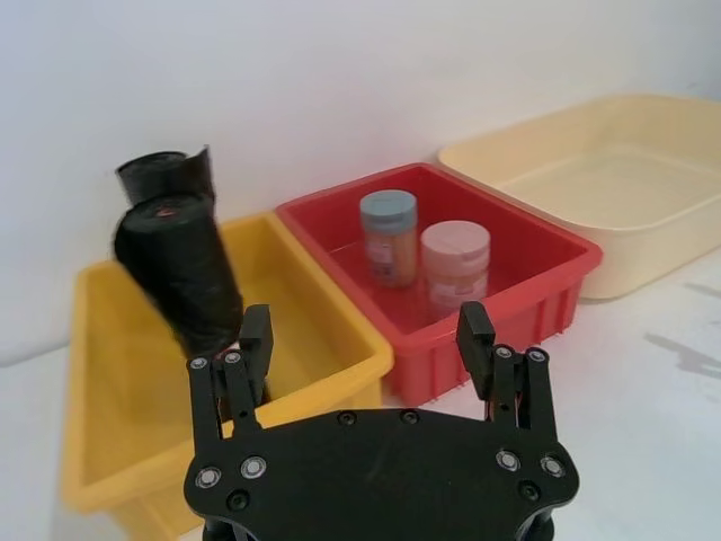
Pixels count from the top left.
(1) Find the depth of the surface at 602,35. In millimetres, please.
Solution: 567 millimetres.
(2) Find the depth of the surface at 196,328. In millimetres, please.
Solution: 241 millimetres.
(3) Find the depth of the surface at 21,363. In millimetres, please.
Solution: 379 millimetres.
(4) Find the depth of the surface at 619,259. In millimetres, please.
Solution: 347 millimetres.
